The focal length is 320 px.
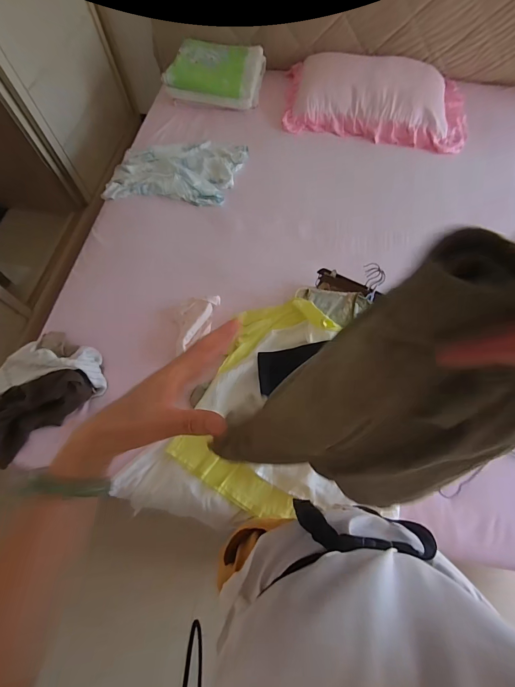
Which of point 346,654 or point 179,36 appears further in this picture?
point 179,36

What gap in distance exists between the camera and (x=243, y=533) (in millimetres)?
515

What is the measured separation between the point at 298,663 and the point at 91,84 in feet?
7.725

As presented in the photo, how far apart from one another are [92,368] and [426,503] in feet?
3.149

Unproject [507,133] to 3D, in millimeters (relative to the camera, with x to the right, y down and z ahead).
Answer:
(1060, -889, 1369)

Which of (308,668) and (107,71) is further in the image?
(107,71)

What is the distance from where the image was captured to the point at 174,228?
1.294m

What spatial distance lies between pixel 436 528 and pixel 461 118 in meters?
1.576

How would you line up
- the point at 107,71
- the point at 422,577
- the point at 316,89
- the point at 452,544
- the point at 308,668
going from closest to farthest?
the point at 308,668, the point at 422,577, the point at 452,544, the point at 316,89, the point at 107,71

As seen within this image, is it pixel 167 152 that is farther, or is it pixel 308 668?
pixel 167 152

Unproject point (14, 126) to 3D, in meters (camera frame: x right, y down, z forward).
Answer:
(-1.064, -0.952, 1.416)

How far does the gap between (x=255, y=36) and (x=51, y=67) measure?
938mm

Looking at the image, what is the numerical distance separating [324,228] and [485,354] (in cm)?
120.7

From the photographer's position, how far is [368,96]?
1341 mm

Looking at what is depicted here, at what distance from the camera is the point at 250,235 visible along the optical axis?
1276 millimetres

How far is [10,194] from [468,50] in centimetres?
235.8

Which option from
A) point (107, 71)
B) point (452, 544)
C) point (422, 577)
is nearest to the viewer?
point (422, 577)

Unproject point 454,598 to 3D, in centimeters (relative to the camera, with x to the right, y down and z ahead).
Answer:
(16.2, 20.9, 26.6)

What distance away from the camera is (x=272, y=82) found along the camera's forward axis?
63.51 inches

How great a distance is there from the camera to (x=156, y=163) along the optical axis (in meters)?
1.345

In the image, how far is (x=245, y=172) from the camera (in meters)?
1.307

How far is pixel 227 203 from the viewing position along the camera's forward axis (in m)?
1.274

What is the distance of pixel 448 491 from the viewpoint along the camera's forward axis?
830 mm
